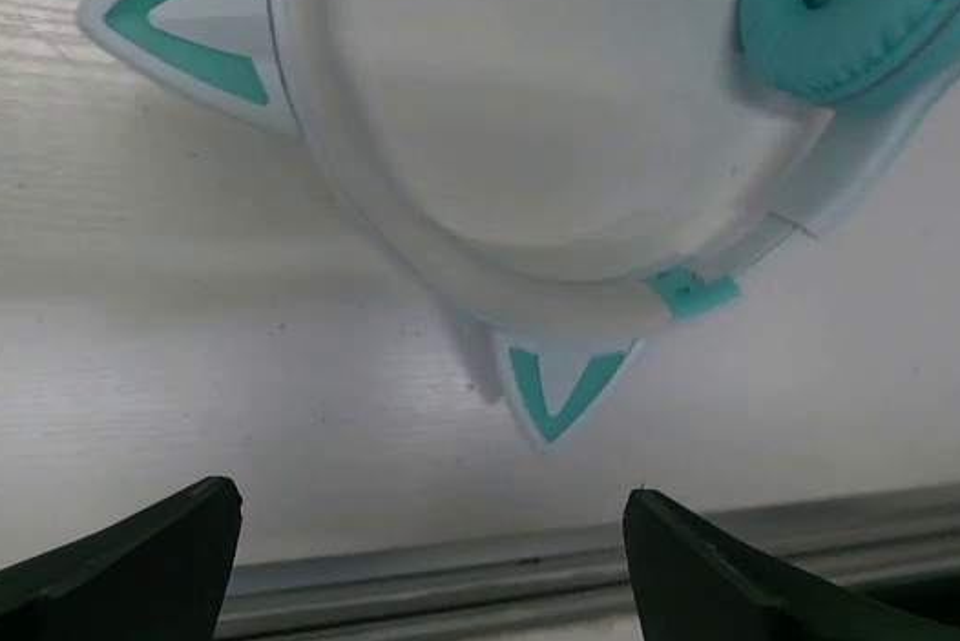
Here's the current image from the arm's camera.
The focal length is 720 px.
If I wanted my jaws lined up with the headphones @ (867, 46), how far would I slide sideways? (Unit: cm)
10.8 cm to the right.
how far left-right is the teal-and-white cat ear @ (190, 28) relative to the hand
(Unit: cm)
5.4 cm to the left.
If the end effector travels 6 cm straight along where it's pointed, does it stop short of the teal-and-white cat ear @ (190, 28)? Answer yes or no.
Yes.
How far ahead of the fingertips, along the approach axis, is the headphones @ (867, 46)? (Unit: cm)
10.2 cm.
